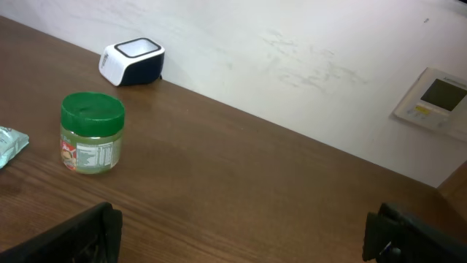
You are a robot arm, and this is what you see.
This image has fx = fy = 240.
Q: Measure the sideways offset of the green packet at (13, 139) from the jaws. (in cm) Answer in JSON. Count right as positive.
A: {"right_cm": -25}
Q: How far in the gripper's pointing direction does the green packet at (13, 139) lie beyond the fingertips (cm)? Answer in JSON.
A: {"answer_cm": 17}
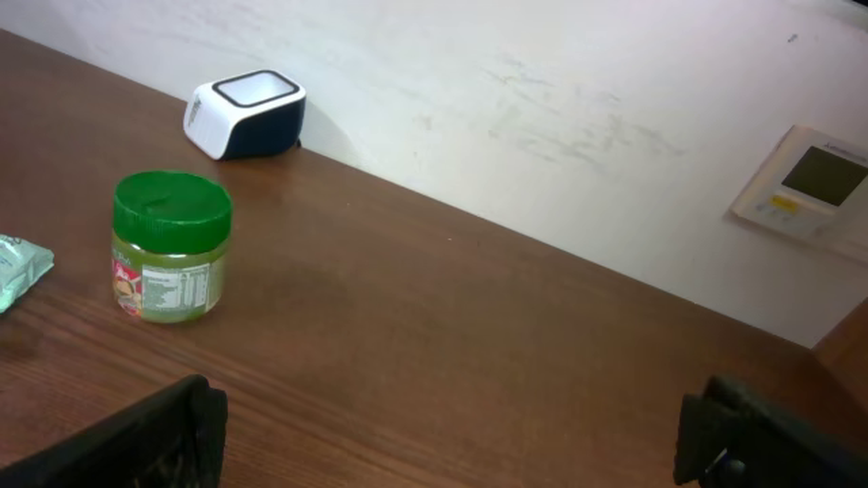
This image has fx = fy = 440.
Q: Measure the sideways offset of the jar at (172, 205) from the jaws. (in cm) Answer in JSON. Count right as positive.
A: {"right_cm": -16}
Q: How far in the gripper's pointing direction does the green packet at (25, 258) lie beyond the fingertips (cm)? Answer in JSON.
A: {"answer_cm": 17}
